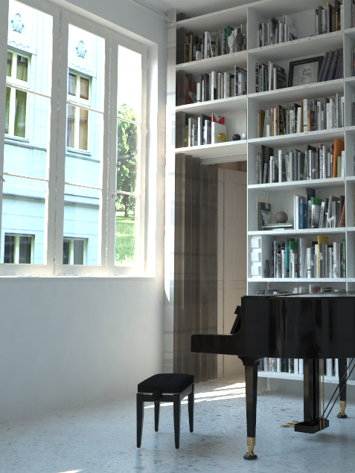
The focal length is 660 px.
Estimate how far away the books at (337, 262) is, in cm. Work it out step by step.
Opposite edges: (337, 242), (337, 277)
Actual span ≈ 26.8 cm
Apparent span = 277 − 242 = 35 px
Distance = focal length × actual span ÷ apparent span = 660 × 26.8 ÷ 35 = 505.4 cm
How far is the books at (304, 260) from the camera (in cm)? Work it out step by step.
Opposite edges: (305, 238), (304, 278)
Actual span ≈ 30.9 cm
Apparent span = √((305 − 304)² + (278 − 238)²) = 40 px
Distance = focal length × actual span ÷ apparent span = 660 × 30.9 ÷ 40 = 509.9 cm
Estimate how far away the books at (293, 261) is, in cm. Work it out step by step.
Opposite edges: (293, 240), (293, 278)
Actual span ≈ 29.5 cm
Apparent span = 278 − 240 = 38 px
Distance = focal length × actual span ÷ apparent span = 660 × 29.5 ÷ 38 = 512.4 cm
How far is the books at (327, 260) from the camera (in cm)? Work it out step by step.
Opposite edges: (326, 243), (326, 277)
Actual span ≈ 26.2 cm
Apparent span = 277 − 243 = 34 px
Distance = focal length × actual span ÷ apparent span = 660 × 26.2 ÷ 34 = 508.6 cm
